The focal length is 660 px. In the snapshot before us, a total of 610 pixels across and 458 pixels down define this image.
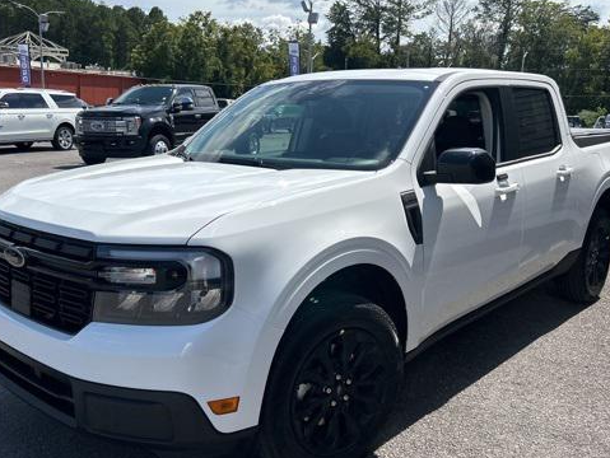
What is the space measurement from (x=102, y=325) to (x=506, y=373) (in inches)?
108

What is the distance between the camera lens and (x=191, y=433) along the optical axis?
2.40m

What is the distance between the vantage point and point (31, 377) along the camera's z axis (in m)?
2.72

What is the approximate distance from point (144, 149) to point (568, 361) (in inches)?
442

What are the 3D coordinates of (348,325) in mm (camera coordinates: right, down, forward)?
(188, 418, 2866)

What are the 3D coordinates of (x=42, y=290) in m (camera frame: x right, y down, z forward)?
(-1.07, 0.25, 2.68)

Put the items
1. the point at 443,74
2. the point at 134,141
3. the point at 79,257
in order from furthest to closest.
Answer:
1. the point at 134,141
2. the point at 443,74
3. the point at 79,257

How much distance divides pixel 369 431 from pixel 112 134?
1192cm

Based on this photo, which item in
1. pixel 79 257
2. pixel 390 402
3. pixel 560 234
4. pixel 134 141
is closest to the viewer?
pixel 79 257

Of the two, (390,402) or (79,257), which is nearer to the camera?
(79,257)

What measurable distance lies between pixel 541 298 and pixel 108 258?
4454 millimetres

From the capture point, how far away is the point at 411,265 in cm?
323

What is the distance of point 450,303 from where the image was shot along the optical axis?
11.9 feet

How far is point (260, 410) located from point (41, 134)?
60.6ft

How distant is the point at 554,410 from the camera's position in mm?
3706

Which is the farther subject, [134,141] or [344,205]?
[134,141]

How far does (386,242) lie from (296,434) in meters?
0.95

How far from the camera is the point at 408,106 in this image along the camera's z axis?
3651 mm

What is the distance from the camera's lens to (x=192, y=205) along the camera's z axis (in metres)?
2.67

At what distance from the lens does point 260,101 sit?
14.5ft

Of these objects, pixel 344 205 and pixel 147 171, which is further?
pixel 147 171

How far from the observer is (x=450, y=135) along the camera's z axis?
3892 millimetres

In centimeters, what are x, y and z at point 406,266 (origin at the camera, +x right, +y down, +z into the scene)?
(49, 18, 319)
